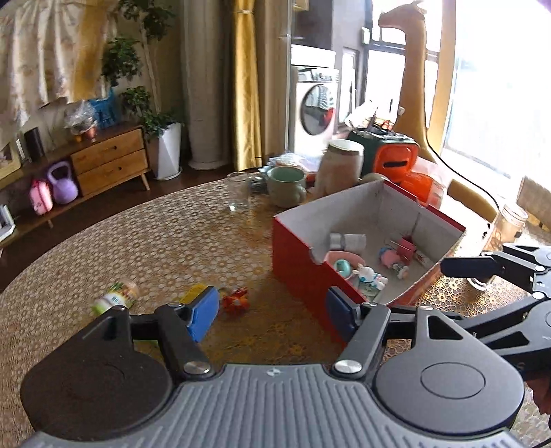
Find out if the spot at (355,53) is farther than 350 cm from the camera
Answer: nope
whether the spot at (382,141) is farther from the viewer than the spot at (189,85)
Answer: nope
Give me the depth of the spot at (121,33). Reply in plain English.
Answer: It's 110.0 cm away.
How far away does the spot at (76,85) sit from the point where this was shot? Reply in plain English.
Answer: The spot at (76,85) sits about 107.6 cm away.
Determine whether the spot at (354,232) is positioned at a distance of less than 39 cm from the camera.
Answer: nope
